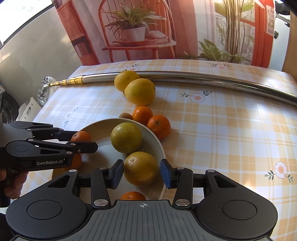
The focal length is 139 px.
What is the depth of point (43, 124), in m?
0.20
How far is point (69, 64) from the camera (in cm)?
107.5
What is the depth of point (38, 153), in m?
0.12
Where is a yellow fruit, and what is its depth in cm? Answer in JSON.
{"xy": [140, 168], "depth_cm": 13.7}
